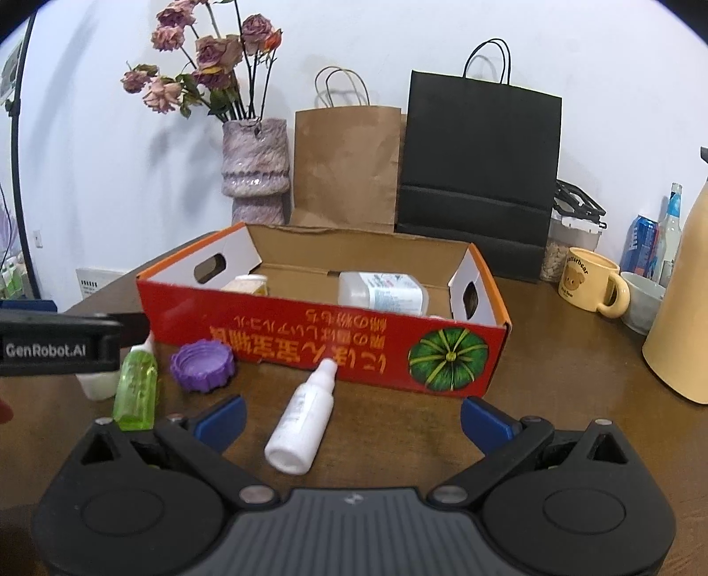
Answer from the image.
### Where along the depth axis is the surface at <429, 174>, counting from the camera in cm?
about 47.2 cm

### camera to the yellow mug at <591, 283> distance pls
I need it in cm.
about 40.0 cm

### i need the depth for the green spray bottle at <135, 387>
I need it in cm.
about 19.4 cm

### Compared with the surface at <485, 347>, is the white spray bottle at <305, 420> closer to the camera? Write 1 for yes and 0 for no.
1

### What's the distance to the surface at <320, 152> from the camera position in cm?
about 54.5 cm

